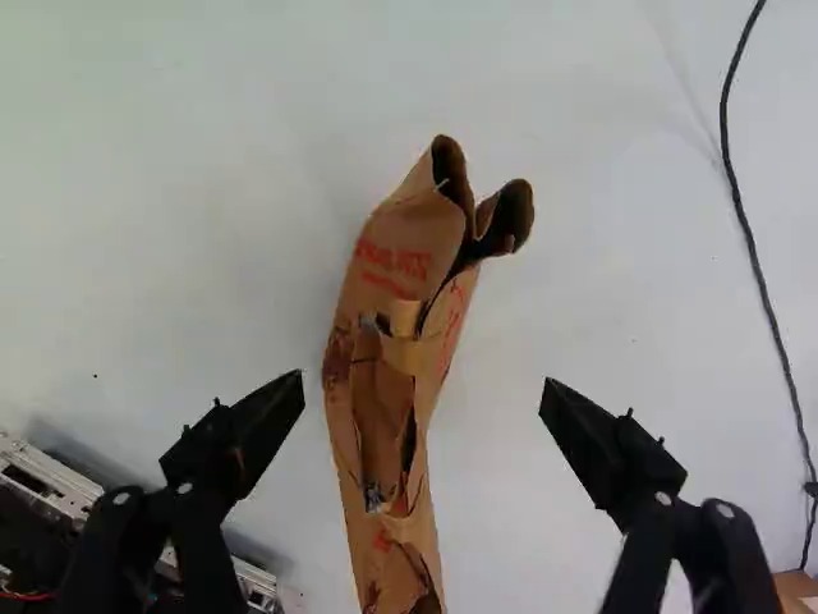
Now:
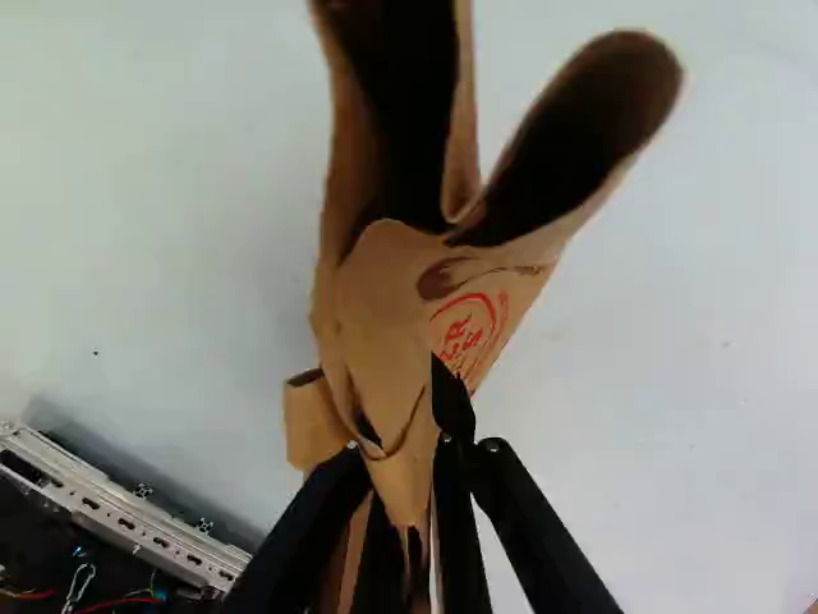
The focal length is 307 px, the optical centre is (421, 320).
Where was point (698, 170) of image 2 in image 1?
[597, 214]
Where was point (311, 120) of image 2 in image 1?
[288, 182]
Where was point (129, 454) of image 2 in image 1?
[122, 468]
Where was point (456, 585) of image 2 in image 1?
on the gripper
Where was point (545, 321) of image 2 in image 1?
[486, 336]
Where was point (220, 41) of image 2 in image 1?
[214, 121]
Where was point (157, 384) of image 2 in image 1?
[151, 402]
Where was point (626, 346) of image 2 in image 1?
[555, 354]
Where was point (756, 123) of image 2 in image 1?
[640, 176]
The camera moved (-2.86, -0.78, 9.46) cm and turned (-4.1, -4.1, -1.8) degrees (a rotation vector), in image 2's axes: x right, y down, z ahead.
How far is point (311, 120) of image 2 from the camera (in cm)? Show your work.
In image 1: (288, 182)
Lens distortion: small
Corrected for the turn = (288, 182) rotated by (4.1, 4.1, 1.8) degrees = (314, 155)
Shift in y = 155 − 120 = 35 px
Pixels from centre = 155 − 320 = -165 px
Depth = (focal length × move down − pixels from centre × move ahead) / shift = (307 × (-0.78) − (-165) × 9.46) / 35 = (-239.46 − (-1560.9)) / 35 = 1321.44 / 35 = 37.8 cm
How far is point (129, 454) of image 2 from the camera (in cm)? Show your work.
In image 1: (122, 468)
Lens distortion: too large to triangulate
Depth by eye ≈ 44.4 cm
